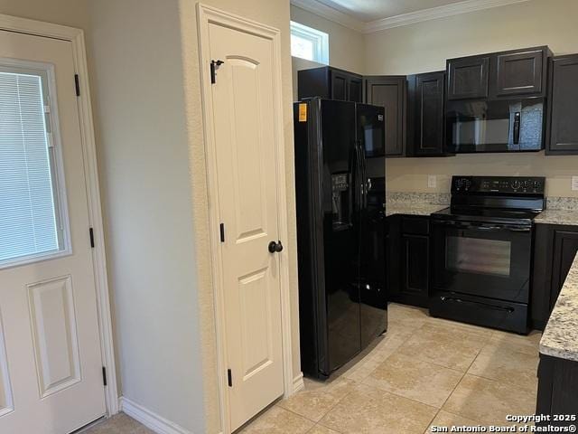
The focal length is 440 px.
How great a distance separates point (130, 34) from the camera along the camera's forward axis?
2.12 metres

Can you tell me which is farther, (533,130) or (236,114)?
(533,130)

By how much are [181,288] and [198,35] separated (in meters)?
1.18

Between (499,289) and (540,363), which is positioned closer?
(540,363)

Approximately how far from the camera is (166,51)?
197cm

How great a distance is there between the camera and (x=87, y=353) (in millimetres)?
2436

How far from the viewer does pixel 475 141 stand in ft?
12.5

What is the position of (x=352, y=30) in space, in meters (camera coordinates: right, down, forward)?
(0.66, -1.93, 4.51)

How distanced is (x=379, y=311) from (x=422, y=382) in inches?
26.6

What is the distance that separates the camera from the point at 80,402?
2.43 m

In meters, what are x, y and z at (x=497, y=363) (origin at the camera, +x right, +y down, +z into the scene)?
(1.44, 1.01, 3.01)

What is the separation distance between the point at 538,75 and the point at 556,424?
3029 millimetres

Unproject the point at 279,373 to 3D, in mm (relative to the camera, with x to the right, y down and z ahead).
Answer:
(-57, 937, 2605)

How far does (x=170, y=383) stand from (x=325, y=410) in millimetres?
906

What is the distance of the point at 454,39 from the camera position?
4.15 m

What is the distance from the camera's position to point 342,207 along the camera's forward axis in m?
2.83

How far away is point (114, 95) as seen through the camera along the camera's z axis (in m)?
2.27

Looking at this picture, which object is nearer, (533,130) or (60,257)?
(60,257)

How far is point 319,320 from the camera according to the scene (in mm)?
2762

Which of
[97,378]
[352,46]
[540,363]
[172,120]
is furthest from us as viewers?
[352,46]

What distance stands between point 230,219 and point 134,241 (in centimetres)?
57

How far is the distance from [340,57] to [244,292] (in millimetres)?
2985

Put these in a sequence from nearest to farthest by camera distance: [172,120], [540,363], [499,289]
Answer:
[540,363] → [172,120] → [499,289]
